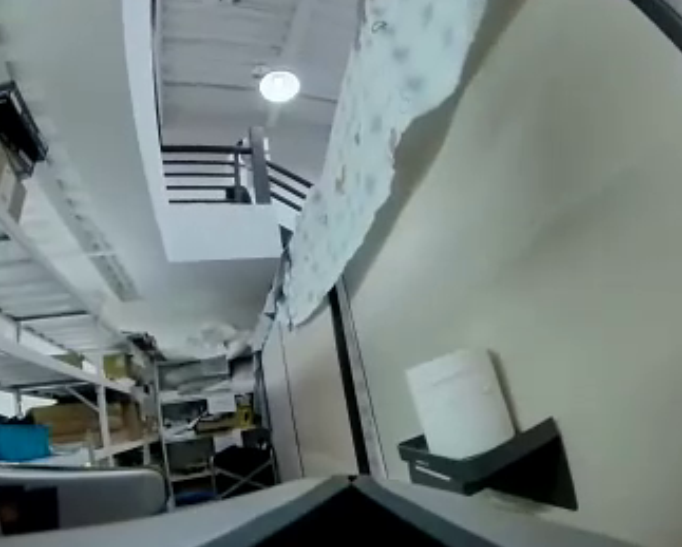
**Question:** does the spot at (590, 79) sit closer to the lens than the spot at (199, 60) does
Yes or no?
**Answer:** yes

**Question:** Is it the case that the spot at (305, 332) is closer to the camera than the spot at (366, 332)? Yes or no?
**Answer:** no

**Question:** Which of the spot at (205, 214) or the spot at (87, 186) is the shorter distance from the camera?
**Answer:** the spot at (87, 186)

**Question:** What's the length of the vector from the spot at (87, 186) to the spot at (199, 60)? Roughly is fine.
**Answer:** about 3.4 meters

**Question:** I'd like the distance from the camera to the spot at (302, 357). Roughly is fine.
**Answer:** about 1.3 meters

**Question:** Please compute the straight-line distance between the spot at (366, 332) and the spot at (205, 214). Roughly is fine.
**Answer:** about 2.6 meters

